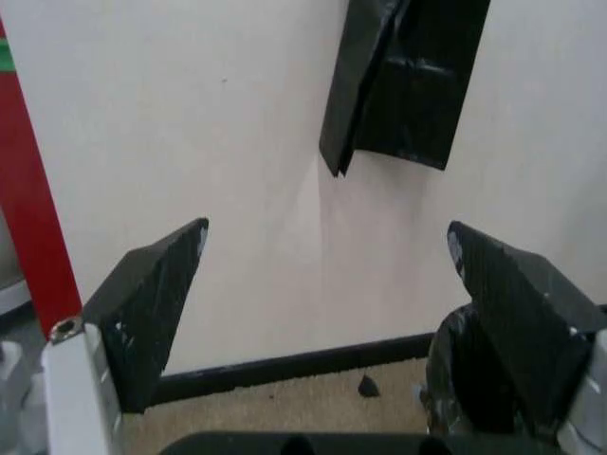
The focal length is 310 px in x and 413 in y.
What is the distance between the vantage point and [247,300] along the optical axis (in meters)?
0.61

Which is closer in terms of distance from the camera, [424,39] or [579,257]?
[424,39]

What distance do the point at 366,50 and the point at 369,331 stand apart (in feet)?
1.51

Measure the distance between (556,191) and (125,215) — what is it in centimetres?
85.9

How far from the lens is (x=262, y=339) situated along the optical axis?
2.136ft

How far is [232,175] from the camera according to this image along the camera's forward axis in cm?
52.1

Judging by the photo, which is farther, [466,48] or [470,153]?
[470,153]

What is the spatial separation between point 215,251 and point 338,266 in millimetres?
243

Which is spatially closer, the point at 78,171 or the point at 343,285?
the point at 78,171

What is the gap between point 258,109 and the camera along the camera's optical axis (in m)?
0.49

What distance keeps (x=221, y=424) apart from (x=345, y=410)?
0.26 metres

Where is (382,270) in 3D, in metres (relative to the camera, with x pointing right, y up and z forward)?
(0.174, -0.068, 0.650)

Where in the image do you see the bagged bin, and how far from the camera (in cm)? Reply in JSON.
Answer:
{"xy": [445, 379], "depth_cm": 36.6}

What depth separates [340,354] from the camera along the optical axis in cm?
69.6

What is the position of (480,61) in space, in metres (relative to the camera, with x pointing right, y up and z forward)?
(0.311, 0.217, 0.526)

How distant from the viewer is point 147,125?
1.537 ft

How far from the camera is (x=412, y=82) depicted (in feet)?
1.52

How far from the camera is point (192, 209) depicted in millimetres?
529
